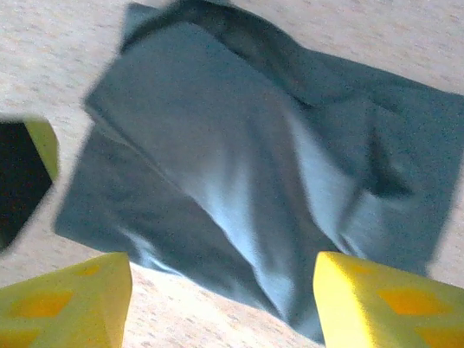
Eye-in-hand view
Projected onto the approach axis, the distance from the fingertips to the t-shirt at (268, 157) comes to 131 millimetres.
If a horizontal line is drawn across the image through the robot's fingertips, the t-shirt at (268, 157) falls above it.
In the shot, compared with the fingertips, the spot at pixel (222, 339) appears lower.
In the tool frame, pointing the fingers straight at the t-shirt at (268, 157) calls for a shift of 32 millimetres to the right and 37 millimetres down.
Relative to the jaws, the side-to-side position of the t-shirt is 32 millimetres to the right.
